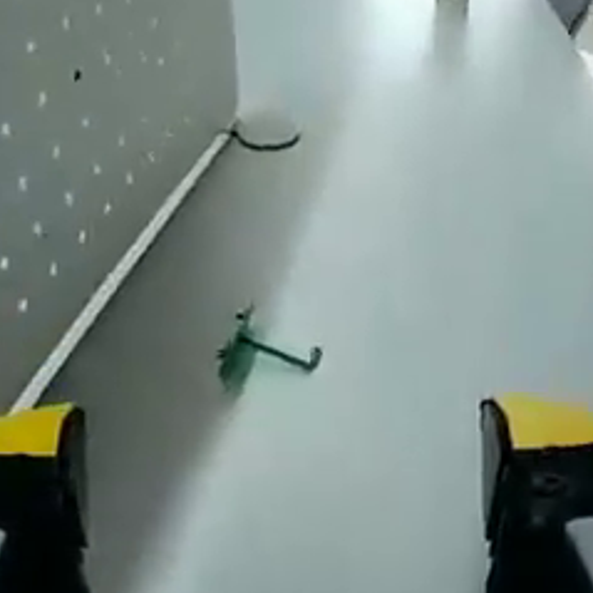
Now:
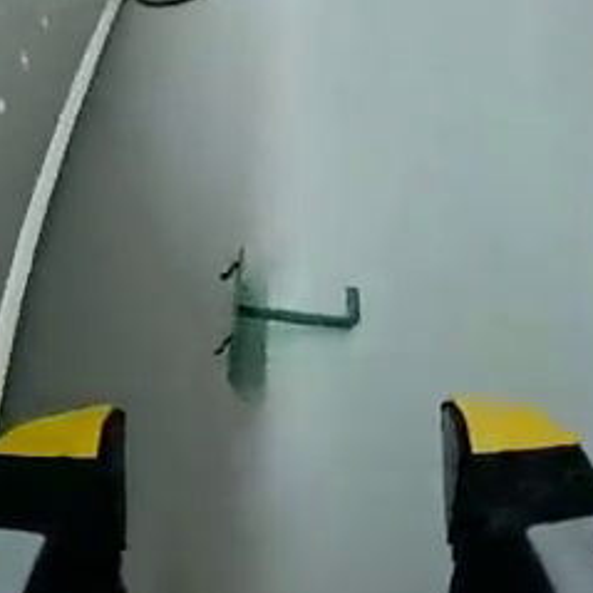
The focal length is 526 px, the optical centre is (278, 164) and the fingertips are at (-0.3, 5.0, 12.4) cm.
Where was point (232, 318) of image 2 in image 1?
[233, 343]
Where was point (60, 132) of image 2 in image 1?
[138, 245]
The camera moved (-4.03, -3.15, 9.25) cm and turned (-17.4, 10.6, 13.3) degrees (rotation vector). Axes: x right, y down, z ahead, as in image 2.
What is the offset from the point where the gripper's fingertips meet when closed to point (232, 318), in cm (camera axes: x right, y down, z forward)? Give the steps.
Match in image 1: (233, 343)
Lens distortion: small
Without the rotation = (233, 343) rotated by (17.4, -10.6, -13.3) degrees = (161, 197)
Disparity in y = 197 - 318 = -121 px
Pixels from centre = 197 - 164 = 33 px
Depth = (focal length · move down - pixels from centre · move ahead) / disparity = (526 · (-3.15) - 33 · 9.25) / (-121) = (-1656.9 - 305.25) / (-121) = -1962.15 / (-121) = 16.2 cm
Right of the camera ≈ -1.5 cm
Down from the camera ≈ 4.9 cm
From the fingertips = (right, down, depth) - fingertips = (-1.5, 4.9, 16.2) - (-0.3, 5.0, 12.4) = (-1.2, -0.1, 3.8) cm
Between the fingers? no
